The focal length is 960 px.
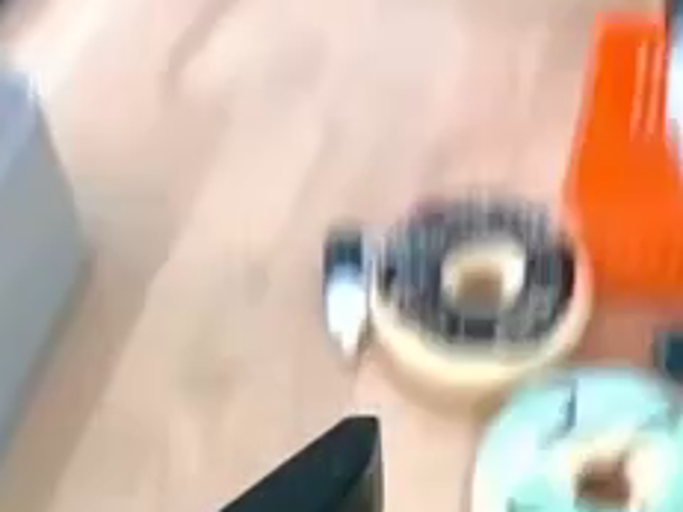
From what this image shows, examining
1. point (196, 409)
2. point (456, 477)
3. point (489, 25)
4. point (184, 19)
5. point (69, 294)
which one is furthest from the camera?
point (184, 19)

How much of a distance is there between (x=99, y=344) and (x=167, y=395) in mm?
40

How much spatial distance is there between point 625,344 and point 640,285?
2.3 centimetres

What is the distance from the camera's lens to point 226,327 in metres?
0.386

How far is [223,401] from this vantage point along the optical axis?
365 mm

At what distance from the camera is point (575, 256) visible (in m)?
0.347

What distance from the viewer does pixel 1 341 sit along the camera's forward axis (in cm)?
36.1

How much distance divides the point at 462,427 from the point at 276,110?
0.193 meters

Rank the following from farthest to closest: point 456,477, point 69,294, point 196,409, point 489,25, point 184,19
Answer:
point 184,19
point 489,25
point 69,294
point 196,409
point 456,477

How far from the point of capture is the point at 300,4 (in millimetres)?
514

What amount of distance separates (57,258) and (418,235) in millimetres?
143

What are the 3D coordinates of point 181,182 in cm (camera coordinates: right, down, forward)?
(-7.0, -3.3, 44.2)

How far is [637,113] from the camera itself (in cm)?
40.4

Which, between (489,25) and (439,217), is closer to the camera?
(439,217)

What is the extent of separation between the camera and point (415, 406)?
349mm

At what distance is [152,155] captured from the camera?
1.496ft

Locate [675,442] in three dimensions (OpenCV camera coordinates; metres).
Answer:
(0.106, 0.059, 0.293)

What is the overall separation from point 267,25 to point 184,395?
8.69 inches

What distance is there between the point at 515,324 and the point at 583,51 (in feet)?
0.613

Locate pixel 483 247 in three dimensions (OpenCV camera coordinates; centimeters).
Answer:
(5.4, -0.3, 35.7)

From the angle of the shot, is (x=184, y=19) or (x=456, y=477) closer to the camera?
(x=456, y=477)

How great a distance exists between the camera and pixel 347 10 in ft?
1.657

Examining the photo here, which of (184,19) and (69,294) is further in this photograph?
(184,19)
